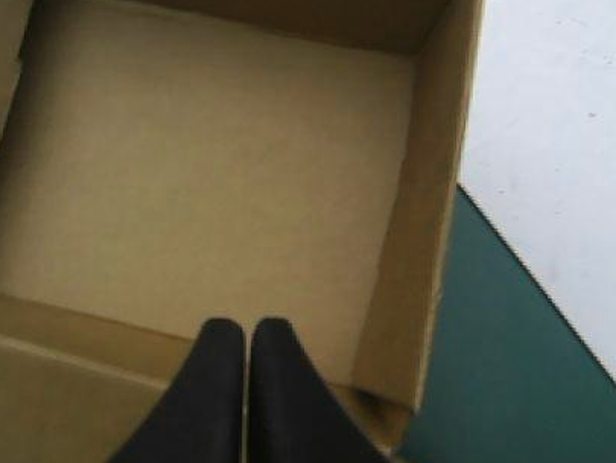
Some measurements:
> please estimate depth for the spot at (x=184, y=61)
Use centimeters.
38.0 centimeters.
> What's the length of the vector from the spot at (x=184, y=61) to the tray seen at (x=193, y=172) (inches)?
Estimated: 2.4 inches.
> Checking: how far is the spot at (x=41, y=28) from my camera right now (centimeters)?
About 38.3 centimeters from the camera.
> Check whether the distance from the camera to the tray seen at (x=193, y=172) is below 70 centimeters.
Yes
